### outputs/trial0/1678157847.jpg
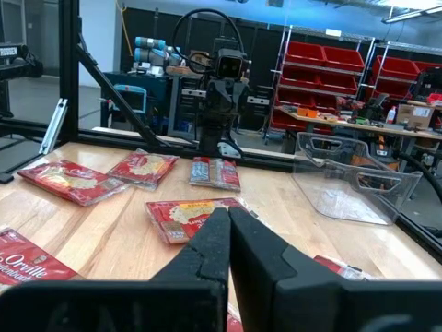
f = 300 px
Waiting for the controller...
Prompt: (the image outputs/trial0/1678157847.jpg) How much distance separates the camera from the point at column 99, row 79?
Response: 0.67 m

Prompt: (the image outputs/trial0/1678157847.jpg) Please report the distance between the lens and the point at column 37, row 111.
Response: 3.54 m

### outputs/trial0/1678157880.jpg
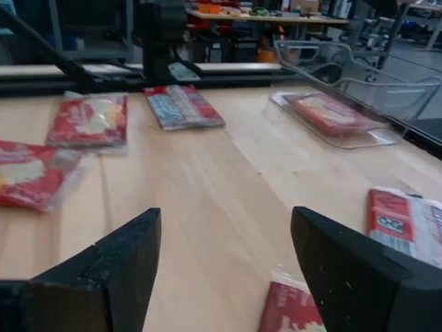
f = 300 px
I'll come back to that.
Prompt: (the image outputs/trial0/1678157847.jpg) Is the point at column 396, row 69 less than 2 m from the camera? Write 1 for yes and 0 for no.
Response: 0

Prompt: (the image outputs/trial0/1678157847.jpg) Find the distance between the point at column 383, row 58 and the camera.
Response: 3.88 m

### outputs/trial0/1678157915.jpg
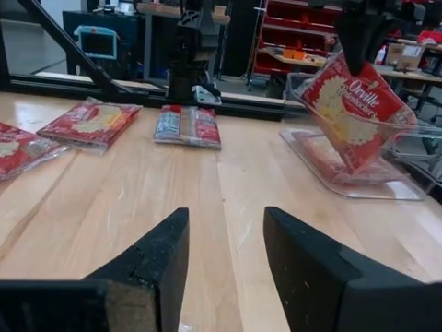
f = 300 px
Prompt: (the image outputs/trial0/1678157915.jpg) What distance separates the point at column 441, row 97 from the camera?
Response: 3.48 m

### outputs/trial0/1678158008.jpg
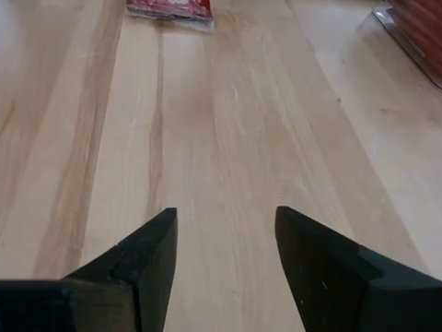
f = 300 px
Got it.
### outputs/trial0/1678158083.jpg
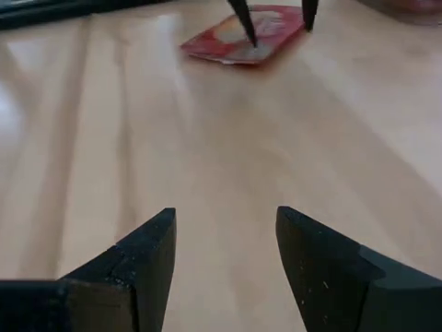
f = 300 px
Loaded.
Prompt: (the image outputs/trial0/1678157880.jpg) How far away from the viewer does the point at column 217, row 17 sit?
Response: 2.74 m

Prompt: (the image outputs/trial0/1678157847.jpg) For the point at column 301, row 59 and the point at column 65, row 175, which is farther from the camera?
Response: the point at column 301, row 59

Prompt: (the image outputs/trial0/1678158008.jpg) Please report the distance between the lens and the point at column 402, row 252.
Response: 0.22 m

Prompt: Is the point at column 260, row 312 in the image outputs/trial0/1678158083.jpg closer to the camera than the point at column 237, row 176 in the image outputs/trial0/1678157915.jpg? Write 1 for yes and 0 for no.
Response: 1

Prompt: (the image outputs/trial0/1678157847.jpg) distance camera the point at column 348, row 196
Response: 0.55 m

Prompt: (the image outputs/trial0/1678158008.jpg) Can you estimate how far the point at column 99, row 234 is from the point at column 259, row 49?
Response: 0.28 m

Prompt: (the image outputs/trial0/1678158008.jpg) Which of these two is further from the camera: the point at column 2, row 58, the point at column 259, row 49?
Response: the point at column 259, row 49

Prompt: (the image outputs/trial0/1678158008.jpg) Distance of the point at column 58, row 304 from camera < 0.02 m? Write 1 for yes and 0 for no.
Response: 0

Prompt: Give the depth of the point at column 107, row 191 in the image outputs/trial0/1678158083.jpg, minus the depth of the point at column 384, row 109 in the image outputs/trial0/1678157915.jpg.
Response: -0.18 m

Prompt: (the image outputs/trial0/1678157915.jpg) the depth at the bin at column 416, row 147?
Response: 0.38 m

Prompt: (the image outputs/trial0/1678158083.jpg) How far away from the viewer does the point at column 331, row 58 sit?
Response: 0.32 m

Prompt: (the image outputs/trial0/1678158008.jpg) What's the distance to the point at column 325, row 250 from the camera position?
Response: 0.07 m

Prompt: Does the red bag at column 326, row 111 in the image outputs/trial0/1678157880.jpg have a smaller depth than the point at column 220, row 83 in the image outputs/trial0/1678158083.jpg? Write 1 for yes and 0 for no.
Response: 0

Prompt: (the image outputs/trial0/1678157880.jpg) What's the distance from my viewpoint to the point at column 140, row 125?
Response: 0.45 m

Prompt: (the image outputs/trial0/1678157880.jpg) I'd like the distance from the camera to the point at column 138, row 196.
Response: 0.32 m

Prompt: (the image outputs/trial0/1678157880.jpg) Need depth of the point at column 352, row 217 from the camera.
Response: 0.33 m

